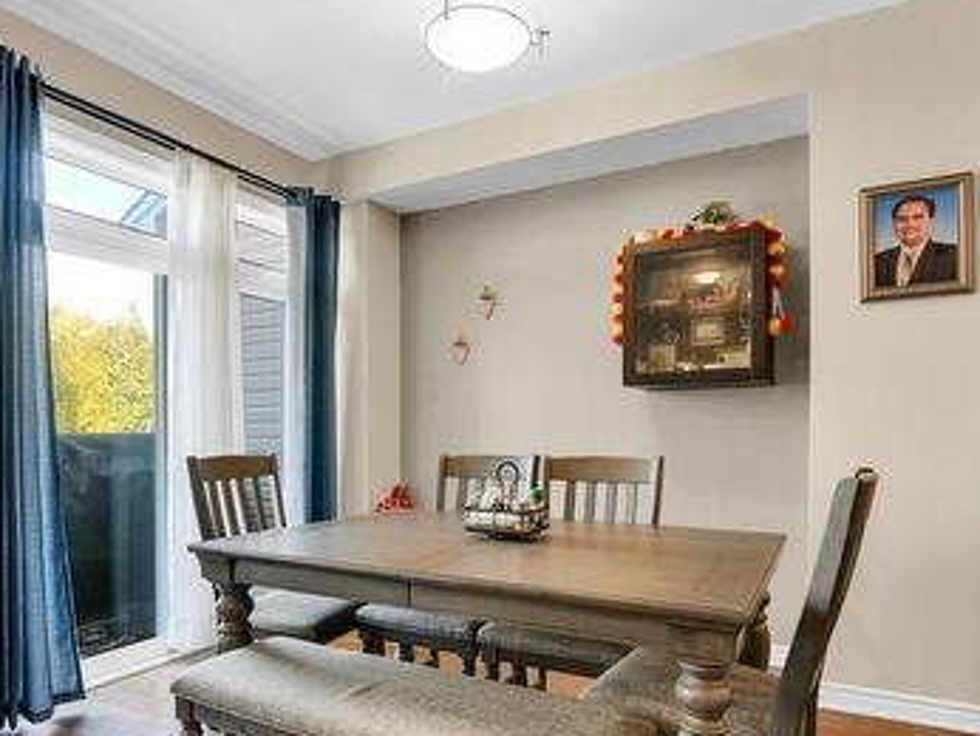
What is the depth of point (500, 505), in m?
2.120
